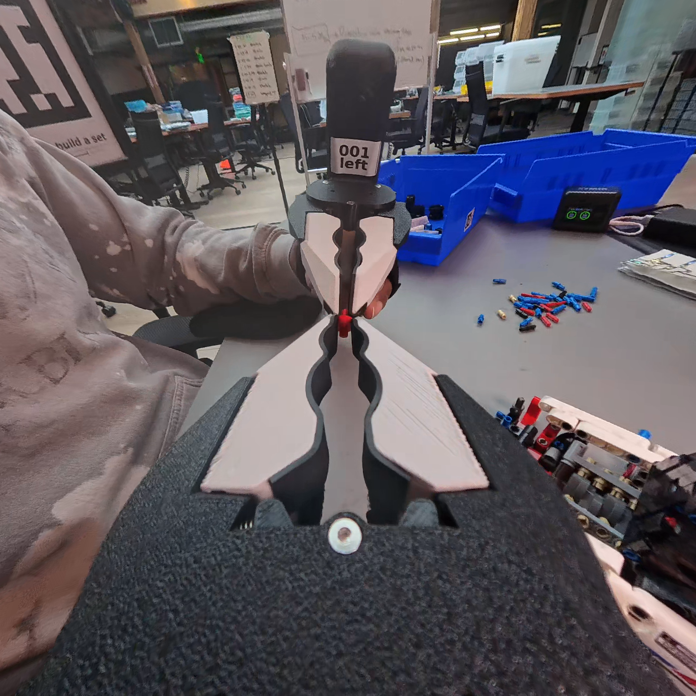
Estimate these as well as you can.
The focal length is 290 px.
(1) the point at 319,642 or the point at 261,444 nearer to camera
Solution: the point at 319,642
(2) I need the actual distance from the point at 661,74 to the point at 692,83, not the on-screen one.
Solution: 1.4 ft
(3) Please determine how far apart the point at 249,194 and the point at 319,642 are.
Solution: 15.7 ft
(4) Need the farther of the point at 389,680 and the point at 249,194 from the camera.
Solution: the point at 249,194
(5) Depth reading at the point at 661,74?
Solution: 12.1 ft
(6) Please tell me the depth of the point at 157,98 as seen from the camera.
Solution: 16.0 ft
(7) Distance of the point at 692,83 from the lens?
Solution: 11.3 ft
